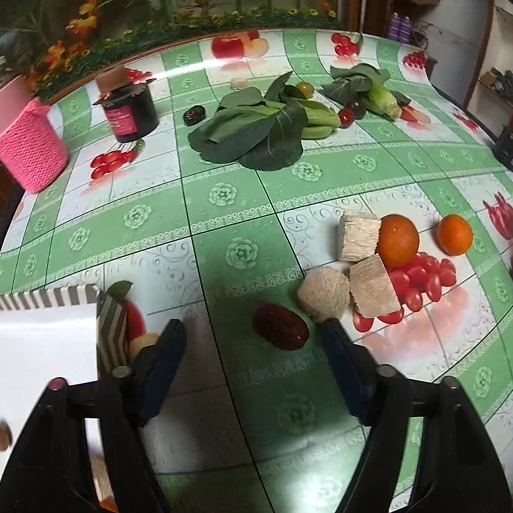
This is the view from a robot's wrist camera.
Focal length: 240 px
[request] The dark red date seen at column 281, row 332: how wide?
[reply] 1.9 cm.
[request] So how far away from us is the black jar seen at column 131, row 111 in this picture?
[reply] 19.7 cm.
